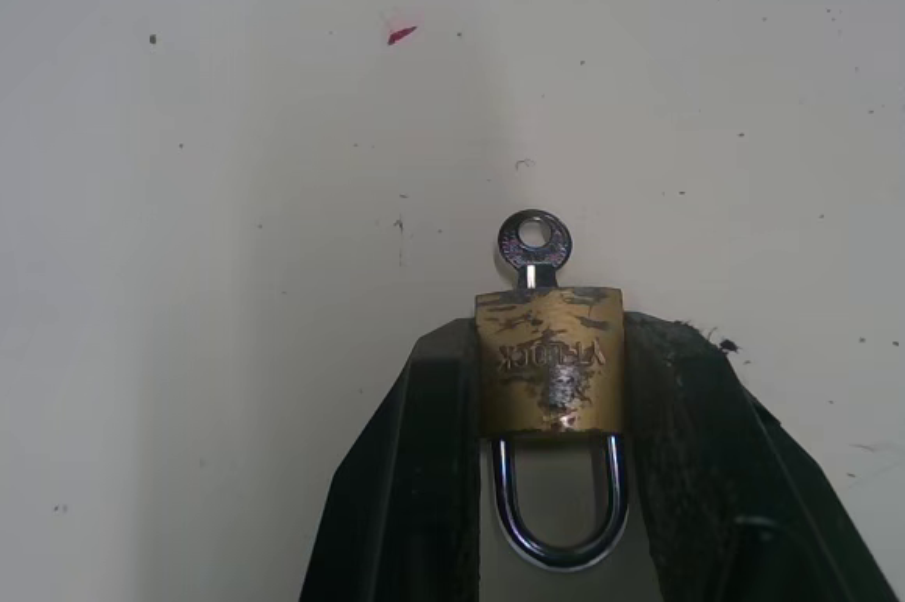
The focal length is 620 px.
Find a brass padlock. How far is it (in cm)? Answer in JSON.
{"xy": [550, 337], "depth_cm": 9.0}
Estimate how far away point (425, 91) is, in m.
0.123
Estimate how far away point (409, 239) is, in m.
0.113
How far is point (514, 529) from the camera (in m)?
0.090
